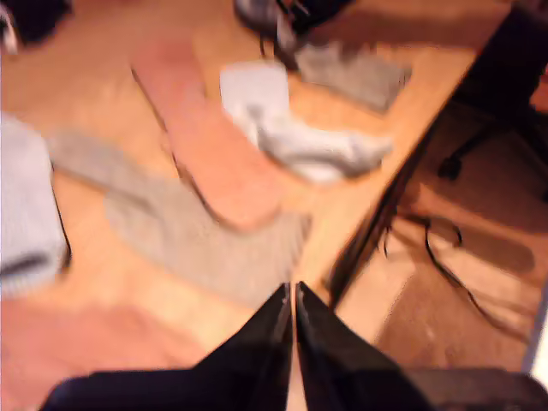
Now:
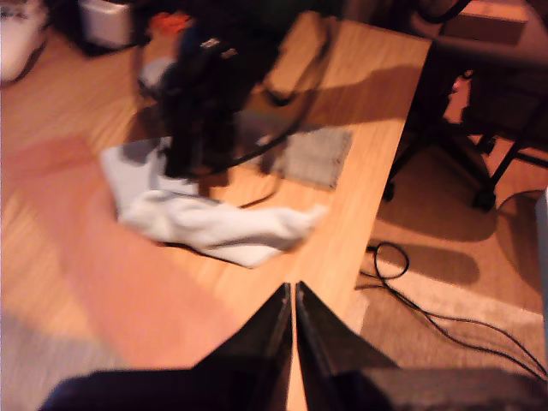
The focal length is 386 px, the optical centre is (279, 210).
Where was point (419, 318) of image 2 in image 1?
[461, 295]
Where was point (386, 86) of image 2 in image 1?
[457, 36]
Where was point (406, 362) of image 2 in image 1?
[438, 333]
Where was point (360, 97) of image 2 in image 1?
[428, 42]
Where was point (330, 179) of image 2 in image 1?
[383, 102]
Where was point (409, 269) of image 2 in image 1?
[461, 247]
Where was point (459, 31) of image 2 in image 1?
out of view
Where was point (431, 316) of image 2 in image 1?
[473, 295]
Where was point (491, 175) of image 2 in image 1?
out of view
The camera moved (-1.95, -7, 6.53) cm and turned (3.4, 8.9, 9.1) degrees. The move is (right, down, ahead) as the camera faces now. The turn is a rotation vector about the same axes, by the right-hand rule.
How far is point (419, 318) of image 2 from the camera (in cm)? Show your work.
Match in image 1: (461, 295)
Lens distortion: small
With the camera's turn undone = (461, 295) rotated by (-3.4, -8.9, -9.1) degrees = (406, 289)
Parallax in y = 289 - 318 = -29 px
Pixels from centre = 289 - 210 = 79 px
Depth = (focal length · move down - pixels from centre · move ahead) / parallax = (386 · (-7) - 79 · 6.53) / (-29) = (-2702 - 515.87) / (-29) = -3217.87 / (-29) = 111.0 cm
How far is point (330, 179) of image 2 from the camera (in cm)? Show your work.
Match in image 1: (383, 102)
Lens distortion: small
With the camera's turn undone = (383, 102) rotated by (-3.4, -8.9, -9.1) degrees = (304, 119)
Parallax in y = 119 - 179 = -60 px
Pixels from centre = 119 - 210 = -91 px
Depth = (focal length · move down - pixels from centre · move ahead) / parallax = (386 · (-7) - (-91) · 6.53) / (-60) = (-2702 - (-594.23)) / (-60) = -2107.77 / (-60) = 35.1 cm
